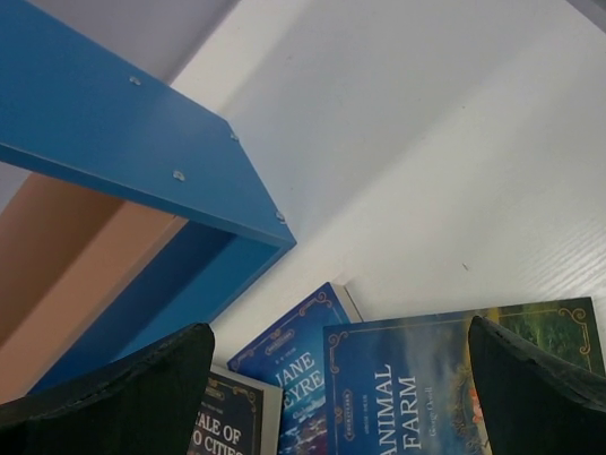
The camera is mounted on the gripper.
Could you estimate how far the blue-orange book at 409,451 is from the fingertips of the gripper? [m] 0.20 m
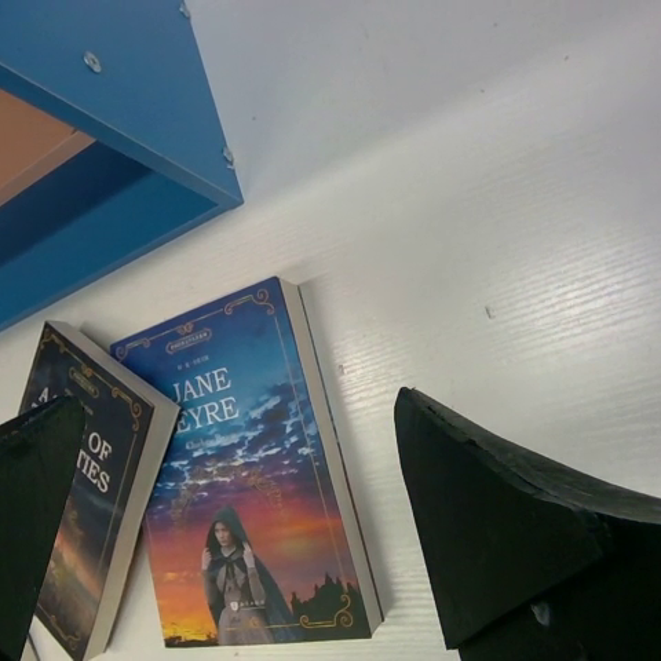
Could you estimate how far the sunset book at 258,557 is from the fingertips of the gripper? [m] 0.20 m
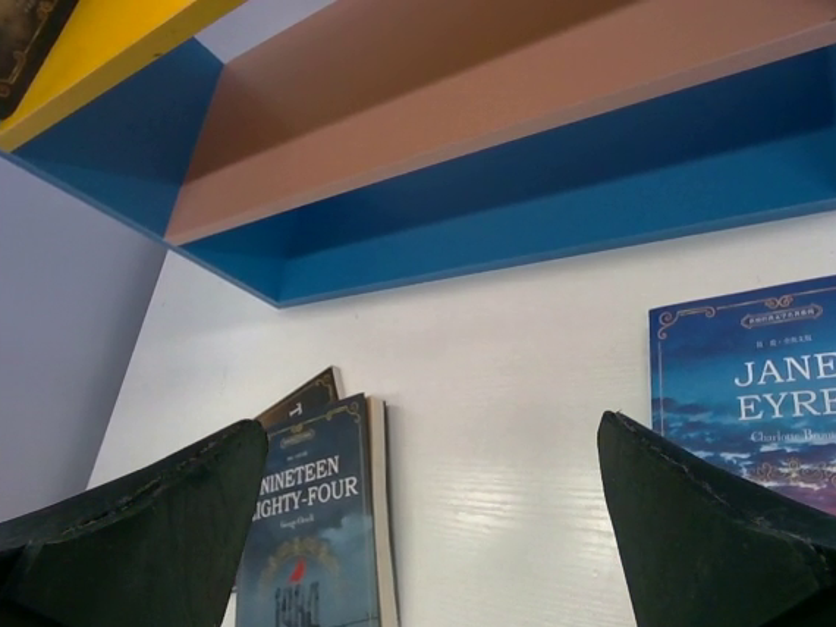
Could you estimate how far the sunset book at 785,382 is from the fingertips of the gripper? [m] 0.23 m
